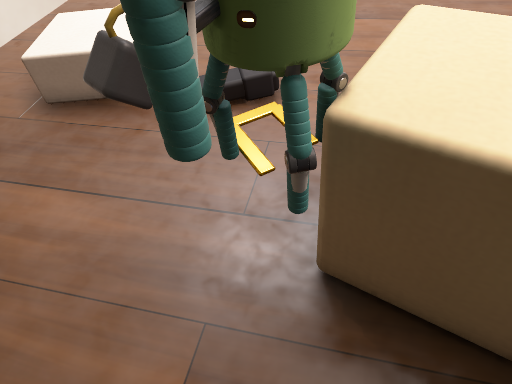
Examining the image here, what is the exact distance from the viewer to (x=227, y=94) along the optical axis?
24.03 inches

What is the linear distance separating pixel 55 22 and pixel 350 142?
678 mm

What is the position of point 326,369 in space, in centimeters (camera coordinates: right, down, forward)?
(6.1, 15.5, 33.2)

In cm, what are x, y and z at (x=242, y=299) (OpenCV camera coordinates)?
(-1.4, 10.8, 38.5)

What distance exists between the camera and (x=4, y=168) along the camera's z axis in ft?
1.851

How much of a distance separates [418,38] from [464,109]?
0.327 feet

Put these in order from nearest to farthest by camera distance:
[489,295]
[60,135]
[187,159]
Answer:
[187,159] < [489,295] < [60,135]

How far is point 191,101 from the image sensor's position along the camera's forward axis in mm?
99

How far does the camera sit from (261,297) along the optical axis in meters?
0.384

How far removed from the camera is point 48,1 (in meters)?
1.325

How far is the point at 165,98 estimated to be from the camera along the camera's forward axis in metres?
0.096

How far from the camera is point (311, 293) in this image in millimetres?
383

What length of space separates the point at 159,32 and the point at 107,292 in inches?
14.78

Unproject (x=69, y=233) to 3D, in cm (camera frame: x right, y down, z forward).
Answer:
(-22.8, 5.1, 46.6)

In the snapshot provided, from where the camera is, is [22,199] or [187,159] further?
[22,199]

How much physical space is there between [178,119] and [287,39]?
0.097m

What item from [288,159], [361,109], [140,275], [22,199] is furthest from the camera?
[22,199]

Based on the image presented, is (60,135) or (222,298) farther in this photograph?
(60,135)

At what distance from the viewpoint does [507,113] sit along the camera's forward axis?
23.6cm

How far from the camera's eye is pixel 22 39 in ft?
2.909

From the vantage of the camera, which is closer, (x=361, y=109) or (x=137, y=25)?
(x=137, y=25)

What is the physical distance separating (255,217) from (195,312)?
5.21 inches

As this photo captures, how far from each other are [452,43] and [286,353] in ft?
0.969
